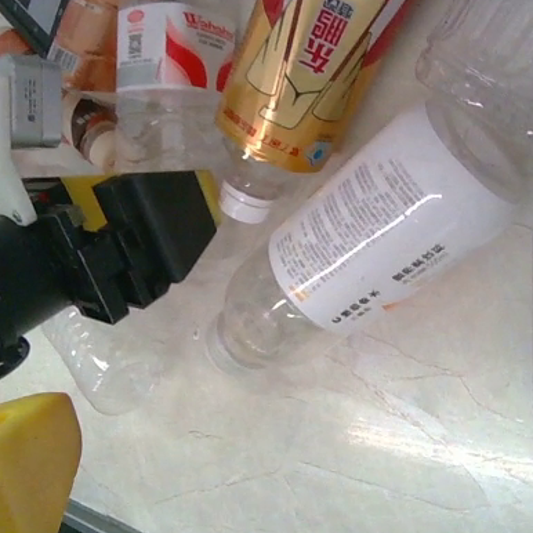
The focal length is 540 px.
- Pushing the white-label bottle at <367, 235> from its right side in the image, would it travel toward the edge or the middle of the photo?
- the middle
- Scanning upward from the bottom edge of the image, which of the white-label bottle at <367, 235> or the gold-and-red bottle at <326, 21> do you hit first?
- the white-label bottle
